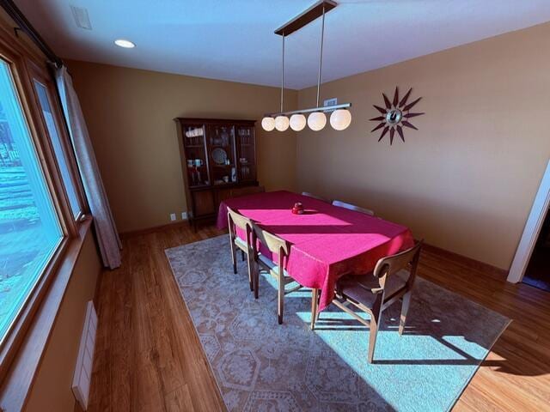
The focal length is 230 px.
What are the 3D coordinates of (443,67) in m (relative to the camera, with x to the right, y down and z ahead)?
(1.90, -1.57, 2.54)

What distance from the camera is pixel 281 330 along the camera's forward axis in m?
1.81

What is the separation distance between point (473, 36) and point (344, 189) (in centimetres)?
238

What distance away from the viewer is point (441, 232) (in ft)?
9.32

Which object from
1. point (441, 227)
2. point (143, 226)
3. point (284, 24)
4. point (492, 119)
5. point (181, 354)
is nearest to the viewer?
point (181, 354)

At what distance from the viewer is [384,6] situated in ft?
5.52

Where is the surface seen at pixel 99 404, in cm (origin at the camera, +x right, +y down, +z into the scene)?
(-103, 116, 132)

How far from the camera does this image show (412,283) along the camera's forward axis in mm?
1612

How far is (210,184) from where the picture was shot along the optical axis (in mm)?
3656

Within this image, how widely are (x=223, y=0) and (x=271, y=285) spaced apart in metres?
2.43

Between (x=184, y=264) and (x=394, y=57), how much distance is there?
359cm

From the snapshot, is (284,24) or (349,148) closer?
(284,24)

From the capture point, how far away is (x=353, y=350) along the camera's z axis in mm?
1630

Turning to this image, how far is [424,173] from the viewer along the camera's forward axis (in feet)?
9.48

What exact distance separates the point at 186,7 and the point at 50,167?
160cm

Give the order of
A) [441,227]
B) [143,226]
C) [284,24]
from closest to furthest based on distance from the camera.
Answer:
[284,24]
[441,227]
[143,226]

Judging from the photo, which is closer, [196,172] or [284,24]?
[284,24]

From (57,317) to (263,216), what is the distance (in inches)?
59.2

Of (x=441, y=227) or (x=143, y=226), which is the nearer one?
(x=441, y=227)

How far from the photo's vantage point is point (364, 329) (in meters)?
1.81

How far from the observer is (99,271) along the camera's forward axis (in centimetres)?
247

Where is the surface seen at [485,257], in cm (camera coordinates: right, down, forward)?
(236, 58, 253)

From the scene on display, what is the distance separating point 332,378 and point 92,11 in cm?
311
